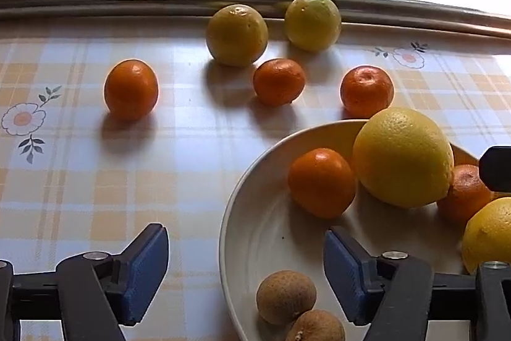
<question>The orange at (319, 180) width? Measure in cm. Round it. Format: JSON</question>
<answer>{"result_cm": 4}</answer>
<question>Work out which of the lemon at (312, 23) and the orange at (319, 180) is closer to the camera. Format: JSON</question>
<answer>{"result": "orange"}</answer>
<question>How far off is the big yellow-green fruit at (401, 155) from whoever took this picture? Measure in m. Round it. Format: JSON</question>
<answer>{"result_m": 0.24}</answer>
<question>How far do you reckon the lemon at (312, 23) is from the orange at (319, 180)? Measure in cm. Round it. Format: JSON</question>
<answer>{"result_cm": 15}</answer>
